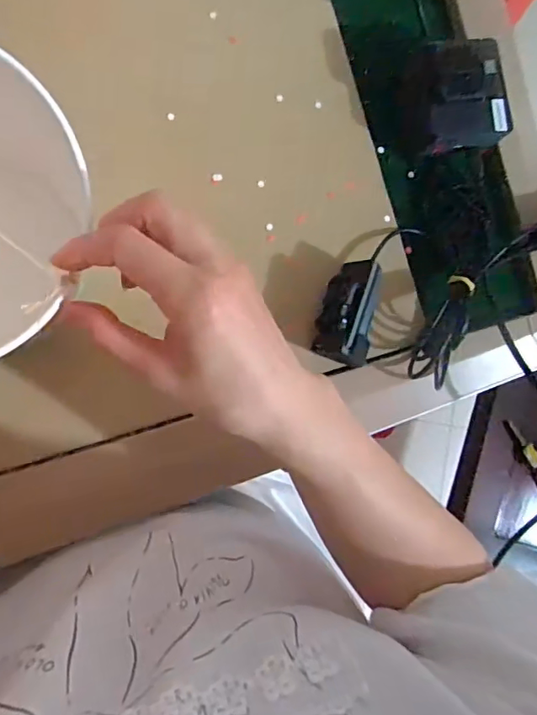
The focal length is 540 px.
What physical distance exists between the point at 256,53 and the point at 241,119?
5.4cm

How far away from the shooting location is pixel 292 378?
0.26 m

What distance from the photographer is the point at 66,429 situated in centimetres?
38.5

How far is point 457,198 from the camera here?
1.452 feet

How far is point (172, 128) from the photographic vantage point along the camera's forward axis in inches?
15.97

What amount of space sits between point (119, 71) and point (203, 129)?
74mm

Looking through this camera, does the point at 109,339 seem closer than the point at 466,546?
Yes

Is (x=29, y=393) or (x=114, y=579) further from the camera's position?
(x=29, y=393)

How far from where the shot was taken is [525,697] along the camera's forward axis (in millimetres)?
238

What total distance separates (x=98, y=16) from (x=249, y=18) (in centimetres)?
11.4

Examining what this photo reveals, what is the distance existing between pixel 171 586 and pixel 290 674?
10.9cm

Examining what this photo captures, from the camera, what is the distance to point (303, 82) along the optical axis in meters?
0.43

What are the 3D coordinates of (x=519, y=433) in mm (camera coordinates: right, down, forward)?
(366, 111, 794)

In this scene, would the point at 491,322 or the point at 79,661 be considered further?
the point at 491,322

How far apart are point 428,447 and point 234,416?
110.4 cm

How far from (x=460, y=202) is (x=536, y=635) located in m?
0.32

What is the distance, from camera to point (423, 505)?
1.097 ft

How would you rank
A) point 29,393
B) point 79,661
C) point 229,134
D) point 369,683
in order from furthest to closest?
point 229,134, point 29,393, point 79,661, point 369,683

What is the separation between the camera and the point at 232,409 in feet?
0.81

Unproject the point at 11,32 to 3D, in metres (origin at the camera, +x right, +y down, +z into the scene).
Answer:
(-0.184, -0.233, 0.391)

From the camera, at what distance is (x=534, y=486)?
810 mm

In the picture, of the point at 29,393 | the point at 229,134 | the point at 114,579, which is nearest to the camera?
the point at 114,579

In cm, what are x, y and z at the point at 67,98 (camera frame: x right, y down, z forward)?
(-14.5, -18.7, 39.4)
